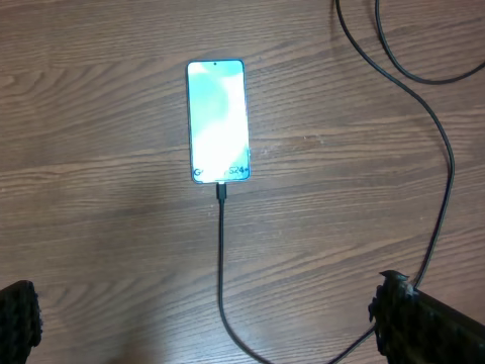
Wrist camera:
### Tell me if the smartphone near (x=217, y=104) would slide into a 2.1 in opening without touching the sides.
No.

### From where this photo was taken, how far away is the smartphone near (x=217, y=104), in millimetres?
425 mm.

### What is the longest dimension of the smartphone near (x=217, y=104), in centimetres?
15.9 cm.

